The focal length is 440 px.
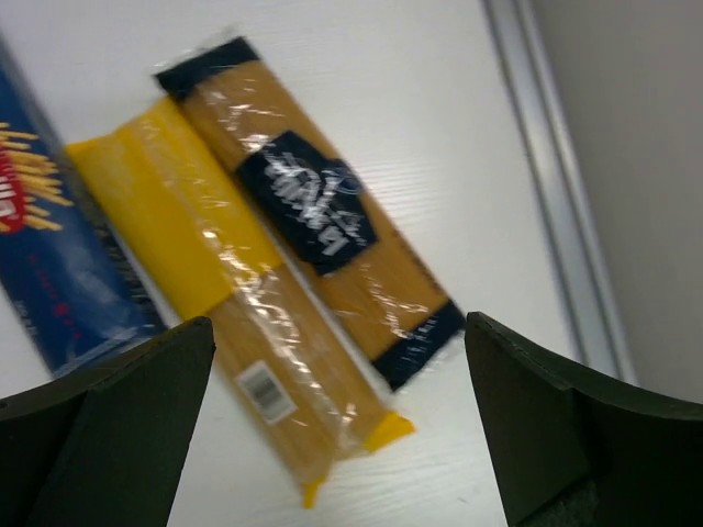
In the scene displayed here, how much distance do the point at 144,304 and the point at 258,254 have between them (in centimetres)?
7.7

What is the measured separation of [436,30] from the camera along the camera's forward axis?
0.377 m

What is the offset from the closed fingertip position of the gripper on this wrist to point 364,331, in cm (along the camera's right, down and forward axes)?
(1.2, 2.6, 15.3)

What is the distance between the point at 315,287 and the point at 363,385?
2.98 inches

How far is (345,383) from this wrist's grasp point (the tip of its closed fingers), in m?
0.146

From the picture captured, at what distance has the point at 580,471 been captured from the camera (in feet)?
0.242

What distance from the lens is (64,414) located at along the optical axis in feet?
0.238

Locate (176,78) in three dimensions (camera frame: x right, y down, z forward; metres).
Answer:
(-0.123, -0.131, 0.299)

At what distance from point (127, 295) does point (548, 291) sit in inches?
12.17

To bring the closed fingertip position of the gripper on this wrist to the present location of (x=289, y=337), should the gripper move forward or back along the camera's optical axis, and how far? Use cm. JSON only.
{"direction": "forward", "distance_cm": 13.2}

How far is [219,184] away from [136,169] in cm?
5.5

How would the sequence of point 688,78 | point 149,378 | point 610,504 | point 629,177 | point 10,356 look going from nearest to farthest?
point 610,504 → point 149,378 → point 10,356 → point 688,78 → point 629,177

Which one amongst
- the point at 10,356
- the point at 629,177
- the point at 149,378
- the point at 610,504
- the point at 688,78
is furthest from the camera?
the point at 629,177

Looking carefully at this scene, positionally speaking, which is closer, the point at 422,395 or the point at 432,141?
the point at 422,395

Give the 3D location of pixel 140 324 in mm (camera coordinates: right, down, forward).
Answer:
(-120, 32, 242)

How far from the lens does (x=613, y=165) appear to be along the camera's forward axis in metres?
0.386

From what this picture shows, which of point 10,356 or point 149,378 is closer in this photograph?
point 149,378

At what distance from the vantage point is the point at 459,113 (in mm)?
368

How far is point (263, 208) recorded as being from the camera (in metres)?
0.302

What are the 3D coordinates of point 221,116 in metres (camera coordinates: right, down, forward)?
(-0.092, -0.104, 0.299)

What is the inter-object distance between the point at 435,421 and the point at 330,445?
0.092m

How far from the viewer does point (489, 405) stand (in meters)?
0.123

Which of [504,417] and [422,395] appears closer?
[504,417]

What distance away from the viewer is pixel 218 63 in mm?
305

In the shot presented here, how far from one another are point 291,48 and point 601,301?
13.39 inches

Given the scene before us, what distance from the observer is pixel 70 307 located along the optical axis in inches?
9.31

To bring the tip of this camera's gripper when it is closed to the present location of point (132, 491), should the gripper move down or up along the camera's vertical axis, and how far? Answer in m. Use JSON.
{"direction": "down", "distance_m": 0.030}
